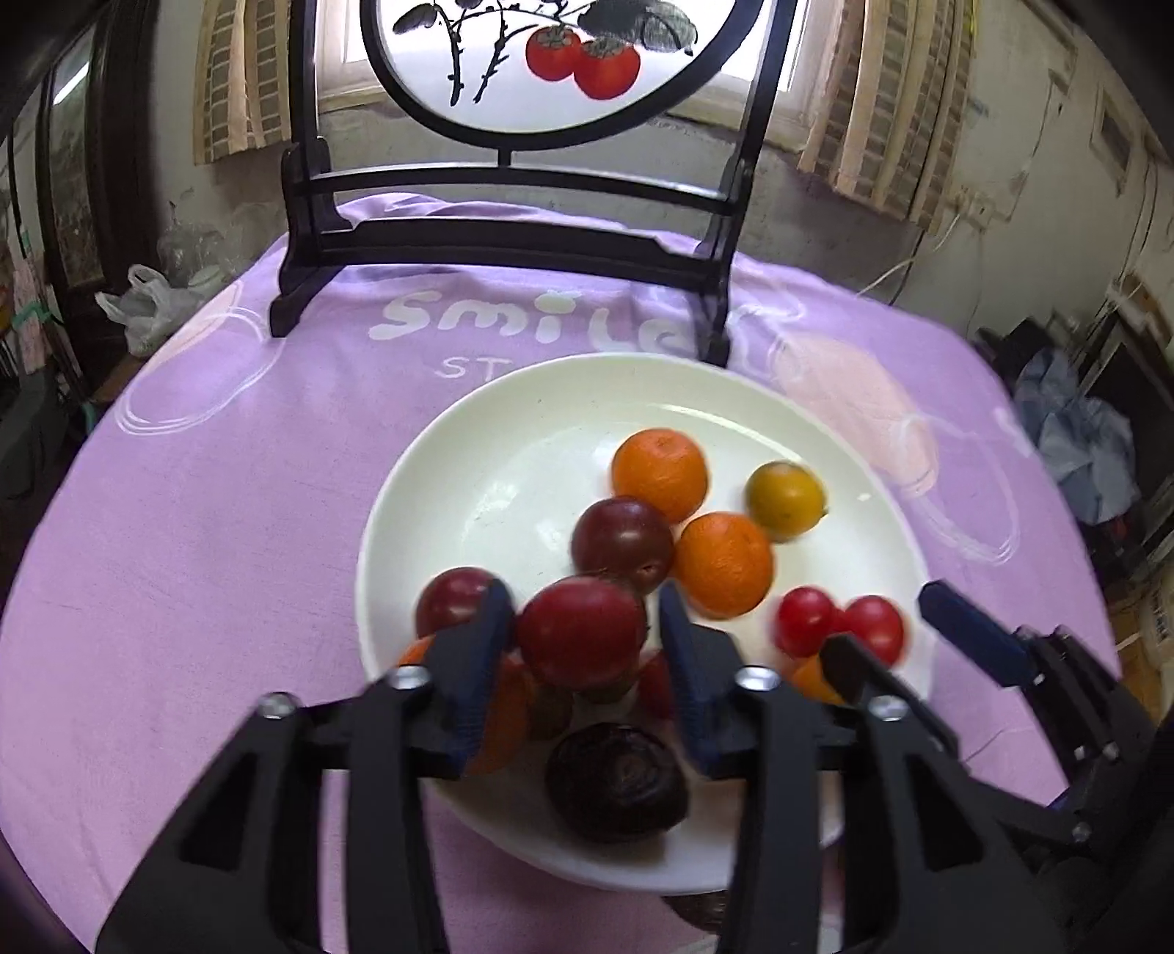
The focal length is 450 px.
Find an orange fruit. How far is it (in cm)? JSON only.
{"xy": [658, 468], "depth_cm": 18.7}
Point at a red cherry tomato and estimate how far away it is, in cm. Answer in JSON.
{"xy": [805, 617], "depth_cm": 16.0}
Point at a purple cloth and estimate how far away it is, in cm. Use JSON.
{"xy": [210, 439], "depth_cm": 20.6}
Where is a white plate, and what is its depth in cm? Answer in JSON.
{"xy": [495, 485], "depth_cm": 21.2}
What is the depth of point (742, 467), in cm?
23.7
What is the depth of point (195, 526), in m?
0.17
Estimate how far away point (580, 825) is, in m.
0.11
